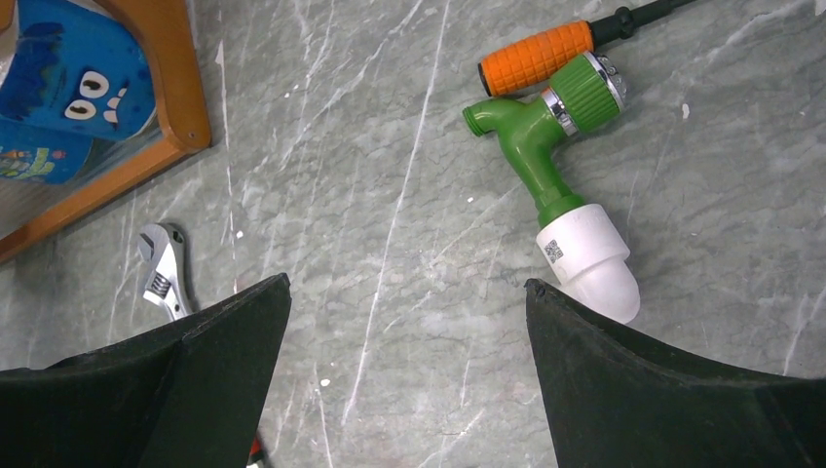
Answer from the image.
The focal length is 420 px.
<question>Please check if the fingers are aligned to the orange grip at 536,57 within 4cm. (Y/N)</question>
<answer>N</answer>
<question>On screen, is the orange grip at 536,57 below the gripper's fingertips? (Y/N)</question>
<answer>N</answer>
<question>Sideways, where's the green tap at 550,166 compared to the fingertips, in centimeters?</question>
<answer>7.7cm to the right</answer>
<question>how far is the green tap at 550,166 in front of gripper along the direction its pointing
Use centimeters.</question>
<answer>approx. 9.5cm</answer>
